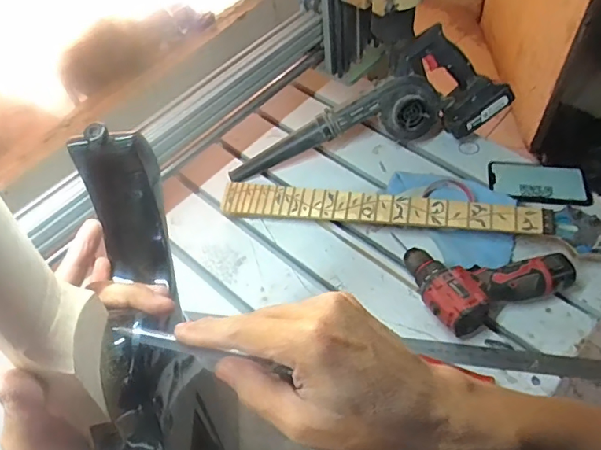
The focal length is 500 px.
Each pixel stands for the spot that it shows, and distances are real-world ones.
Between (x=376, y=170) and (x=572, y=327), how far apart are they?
37.9 cm

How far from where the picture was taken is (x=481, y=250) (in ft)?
2.482

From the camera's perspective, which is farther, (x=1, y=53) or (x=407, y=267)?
(x=1, y=53)

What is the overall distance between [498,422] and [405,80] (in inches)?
24.67

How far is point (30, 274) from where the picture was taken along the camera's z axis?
0.253 meters

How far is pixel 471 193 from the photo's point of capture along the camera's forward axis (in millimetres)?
788

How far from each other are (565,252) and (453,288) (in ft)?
0.612

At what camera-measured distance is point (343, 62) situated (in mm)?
826

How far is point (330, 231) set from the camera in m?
0.796

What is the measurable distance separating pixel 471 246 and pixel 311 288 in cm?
24.8

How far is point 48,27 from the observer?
1.588 m

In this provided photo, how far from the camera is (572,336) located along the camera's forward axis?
667mm

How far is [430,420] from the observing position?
0.270 metres

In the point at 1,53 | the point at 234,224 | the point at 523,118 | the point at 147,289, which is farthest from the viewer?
the point at 523,118

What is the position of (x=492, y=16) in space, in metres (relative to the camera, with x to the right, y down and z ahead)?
(0.767, -0.829, 2.007)

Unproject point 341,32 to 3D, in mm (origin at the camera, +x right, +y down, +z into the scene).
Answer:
(63, -297, 777)

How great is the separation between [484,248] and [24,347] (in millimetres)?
653

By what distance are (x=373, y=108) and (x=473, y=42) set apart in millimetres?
1489

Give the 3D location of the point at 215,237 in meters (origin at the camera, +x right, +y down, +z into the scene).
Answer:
(-0.139, 0.021, 0.819)

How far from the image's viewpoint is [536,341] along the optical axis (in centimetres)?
67.3

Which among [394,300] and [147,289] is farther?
[394,300]

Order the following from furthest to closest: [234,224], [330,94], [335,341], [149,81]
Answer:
[149,81] > [330,94] > [234,224] > [335,341]
